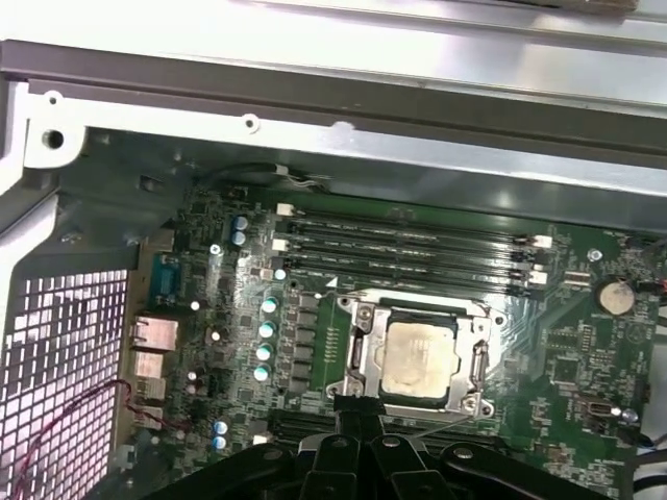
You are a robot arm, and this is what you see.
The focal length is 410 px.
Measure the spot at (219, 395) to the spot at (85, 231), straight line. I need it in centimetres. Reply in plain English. The distance separating the spot at (219, 395) and the spot at (85, 231) is roughly 14.7cm.
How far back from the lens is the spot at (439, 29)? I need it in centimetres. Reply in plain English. In camera coordinates, the spot at (439, 29) has a depth of 26.8cm.
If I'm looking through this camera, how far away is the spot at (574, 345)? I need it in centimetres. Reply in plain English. The spot at (574, 345) lies at roughly 25.2cm from the camera.
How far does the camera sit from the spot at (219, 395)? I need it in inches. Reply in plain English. The spot at (219, 395) lies at roughly 10.1in from the camera.
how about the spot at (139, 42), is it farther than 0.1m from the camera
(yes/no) Yes.
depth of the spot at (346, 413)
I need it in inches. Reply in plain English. The spot at (346, 413) lies at roughly 5.4in from the camera.
